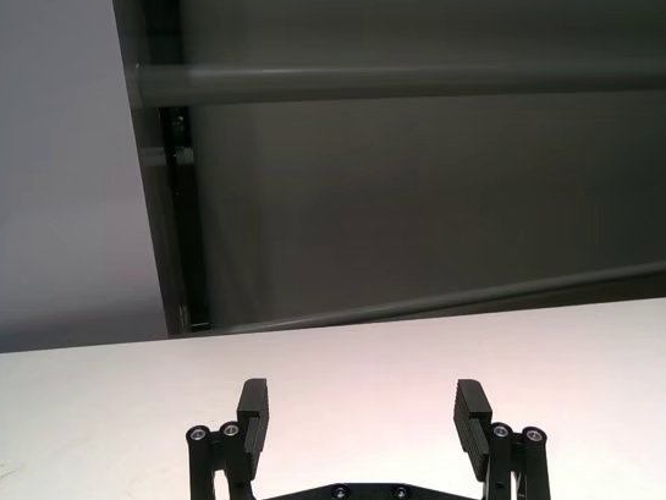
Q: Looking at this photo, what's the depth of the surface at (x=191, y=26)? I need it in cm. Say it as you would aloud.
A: seventy-six centimetres
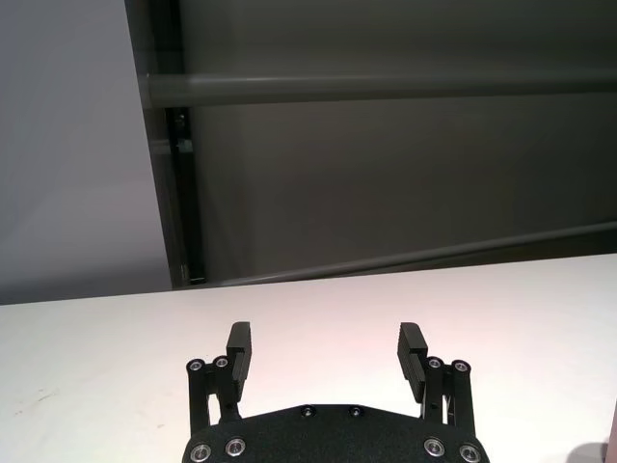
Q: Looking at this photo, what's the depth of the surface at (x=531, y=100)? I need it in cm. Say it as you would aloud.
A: ninety-eight centimetres
